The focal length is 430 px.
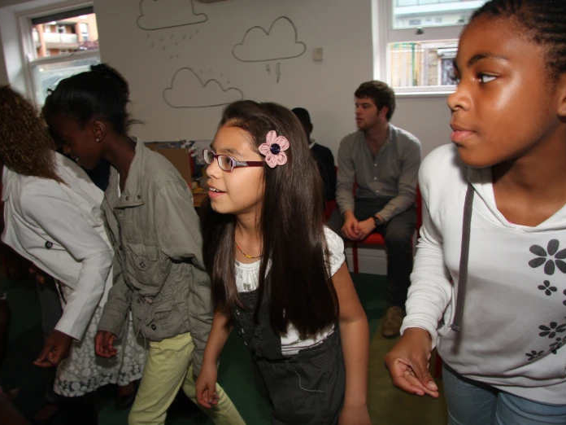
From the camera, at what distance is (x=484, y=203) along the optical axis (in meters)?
0.93

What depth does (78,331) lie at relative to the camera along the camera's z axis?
1.51 m

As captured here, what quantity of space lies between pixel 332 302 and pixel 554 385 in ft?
1.76

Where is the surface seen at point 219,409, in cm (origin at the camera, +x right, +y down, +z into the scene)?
(-23, 72, 156)

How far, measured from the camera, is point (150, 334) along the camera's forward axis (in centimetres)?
151

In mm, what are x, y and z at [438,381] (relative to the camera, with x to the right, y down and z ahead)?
(823, 892, 2254)

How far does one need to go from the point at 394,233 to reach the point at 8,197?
6.99 feet

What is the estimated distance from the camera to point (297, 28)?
3.50m

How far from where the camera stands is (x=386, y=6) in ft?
11.0

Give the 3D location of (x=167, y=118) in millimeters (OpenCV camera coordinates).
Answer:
(-1171, -955, 4329)

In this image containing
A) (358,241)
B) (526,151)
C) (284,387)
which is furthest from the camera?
(358,241)

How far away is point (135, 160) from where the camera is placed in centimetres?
152

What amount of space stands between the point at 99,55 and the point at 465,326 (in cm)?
519

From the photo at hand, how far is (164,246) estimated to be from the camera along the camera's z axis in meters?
1.48

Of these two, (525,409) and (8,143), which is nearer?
(525,409)

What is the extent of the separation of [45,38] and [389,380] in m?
5.81

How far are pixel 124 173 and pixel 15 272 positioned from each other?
3.04 m

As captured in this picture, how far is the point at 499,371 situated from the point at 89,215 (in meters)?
1.59

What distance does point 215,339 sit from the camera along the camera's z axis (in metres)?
1.33

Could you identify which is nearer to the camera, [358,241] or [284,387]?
[284,387]

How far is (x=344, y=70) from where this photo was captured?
340cm

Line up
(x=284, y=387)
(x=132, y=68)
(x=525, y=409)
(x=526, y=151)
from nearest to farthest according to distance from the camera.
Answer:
(x=526, y=151) → (x=525, y=409) → (x=284, y=387) → (x=132, y=68)

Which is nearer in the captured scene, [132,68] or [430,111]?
[430,111]
